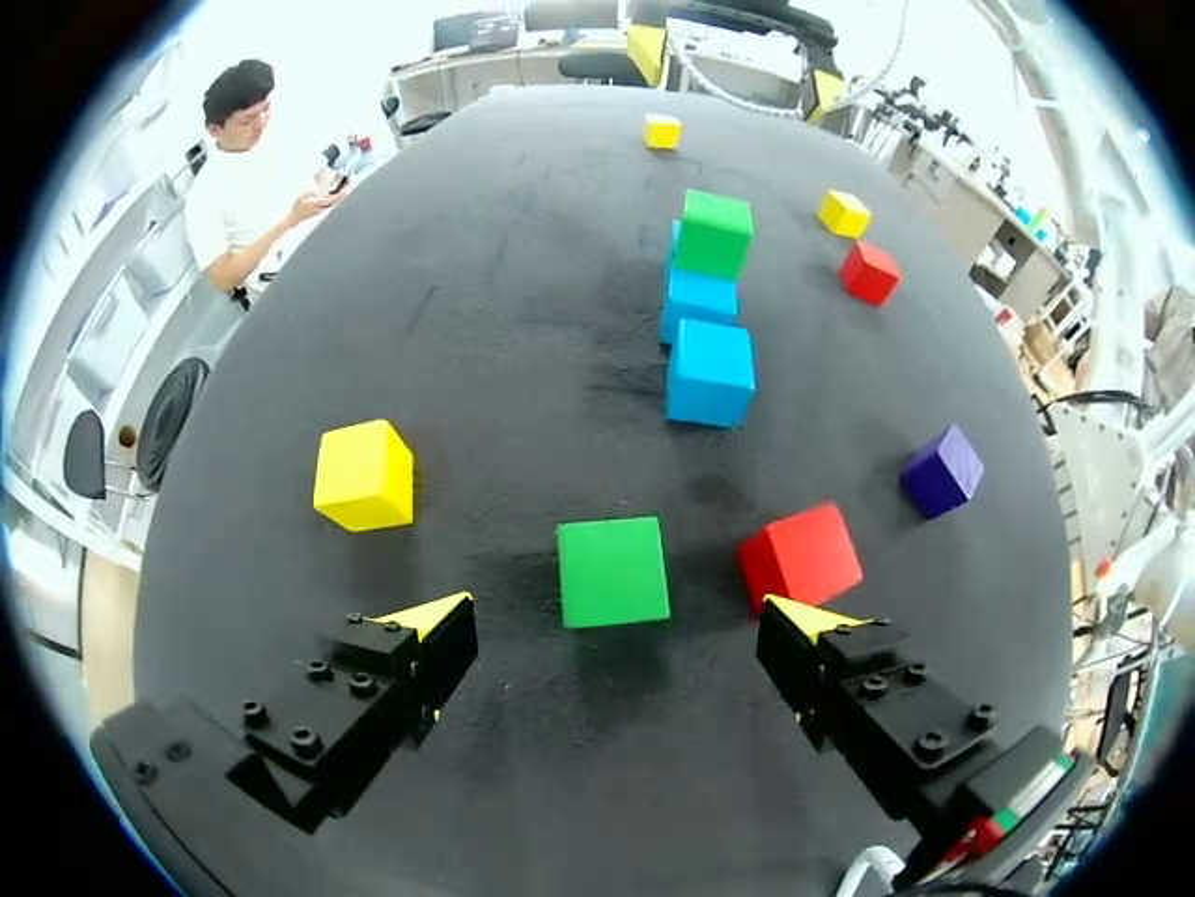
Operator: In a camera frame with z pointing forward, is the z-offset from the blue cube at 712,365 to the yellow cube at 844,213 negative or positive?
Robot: positive
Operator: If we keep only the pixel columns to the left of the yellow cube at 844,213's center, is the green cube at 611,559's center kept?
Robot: yes
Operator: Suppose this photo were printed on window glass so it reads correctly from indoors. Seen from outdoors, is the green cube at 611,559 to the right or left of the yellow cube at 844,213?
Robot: right
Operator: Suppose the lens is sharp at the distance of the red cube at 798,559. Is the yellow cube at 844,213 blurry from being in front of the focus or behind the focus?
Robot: behind the focus
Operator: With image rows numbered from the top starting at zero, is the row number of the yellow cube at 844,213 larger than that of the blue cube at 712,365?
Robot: no
